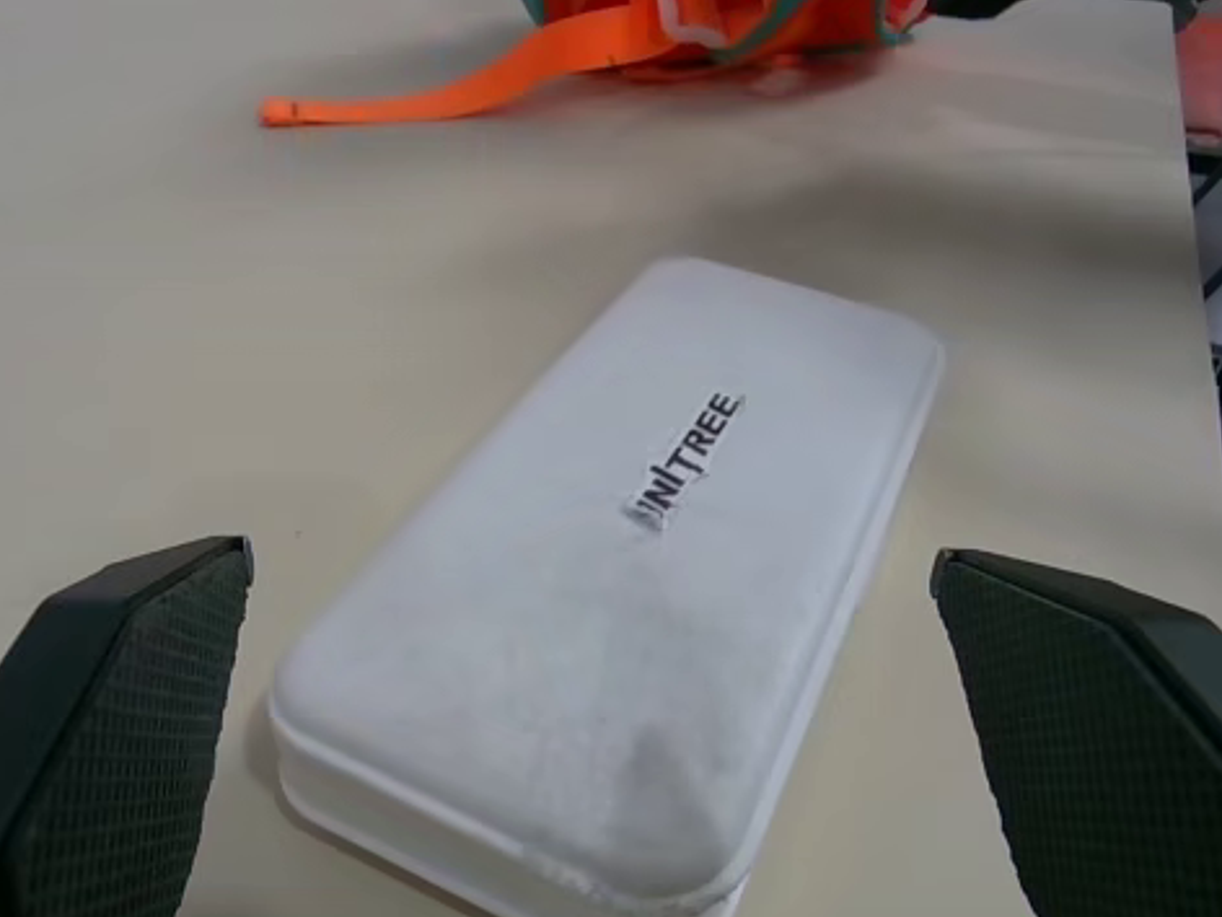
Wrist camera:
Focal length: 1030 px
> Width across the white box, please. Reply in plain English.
Maybe 7.3cm.
